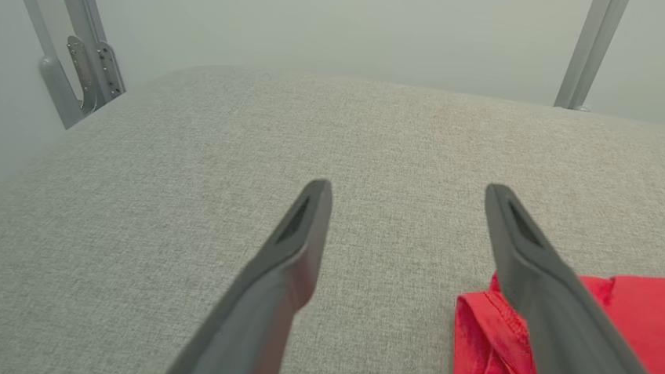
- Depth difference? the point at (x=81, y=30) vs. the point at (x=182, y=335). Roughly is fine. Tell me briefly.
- Close to 24 inches.
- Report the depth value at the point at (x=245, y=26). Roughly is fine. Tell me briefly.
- About 30 inches.
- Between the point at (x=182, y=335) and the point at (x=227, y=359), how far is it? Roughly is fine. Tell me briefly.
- Estimated: 6 inches.
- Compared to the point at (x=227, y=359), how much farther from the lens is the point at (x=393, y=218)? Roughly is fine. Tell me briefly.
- It's 8 inches farther away.
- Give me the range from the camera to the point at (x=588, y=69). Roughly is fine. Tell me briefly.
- Looks like 26 inches.
